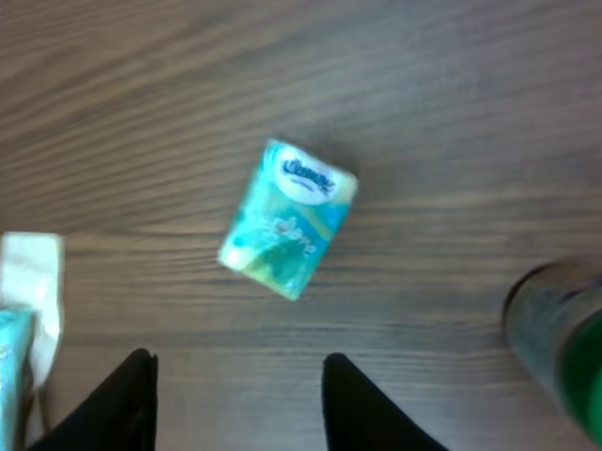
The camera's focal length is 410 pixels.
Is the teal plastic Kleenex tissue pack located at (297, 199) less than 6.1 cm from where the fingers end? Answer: No
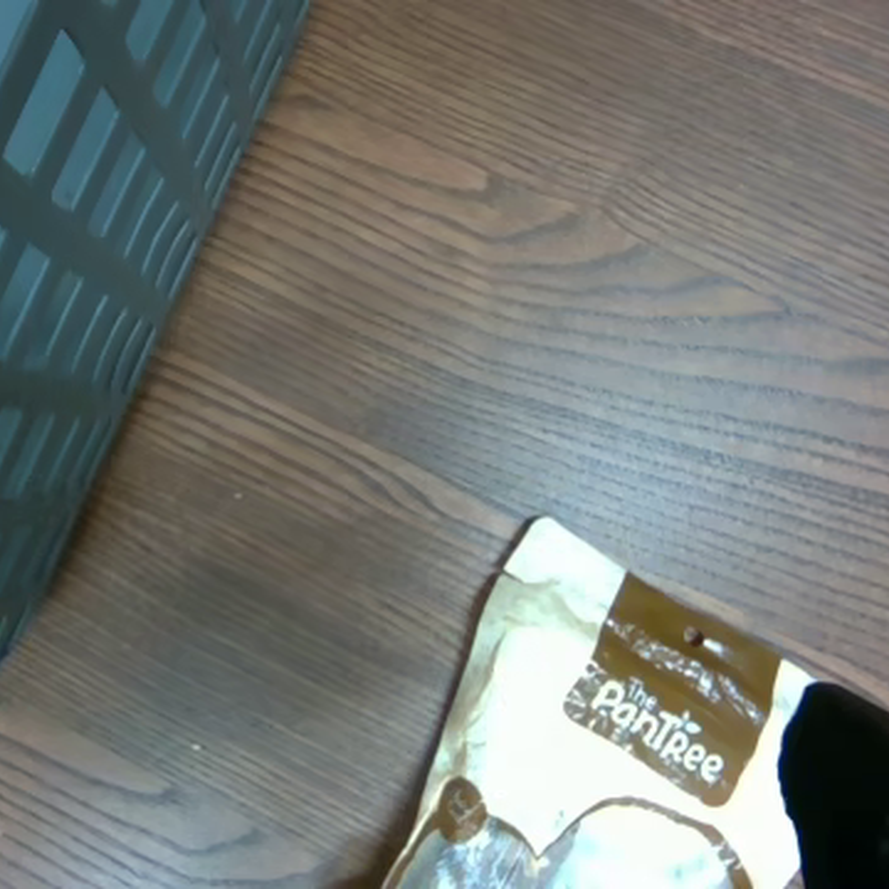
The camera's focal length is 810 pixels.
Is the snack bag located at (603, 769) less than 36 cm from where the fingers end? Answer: Yes
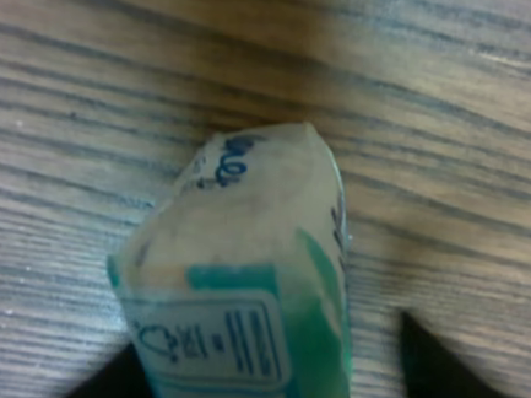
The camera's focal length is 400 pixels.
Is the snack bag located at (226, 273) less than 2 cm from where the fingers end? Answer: No
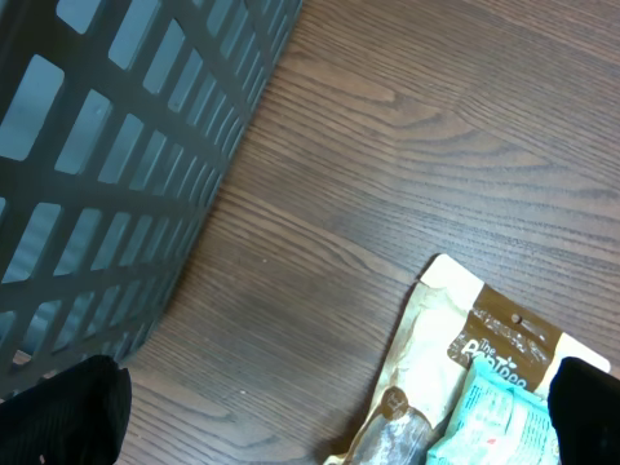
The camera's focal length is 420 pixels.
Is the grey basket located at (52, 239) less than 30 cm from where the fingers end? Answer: Yes
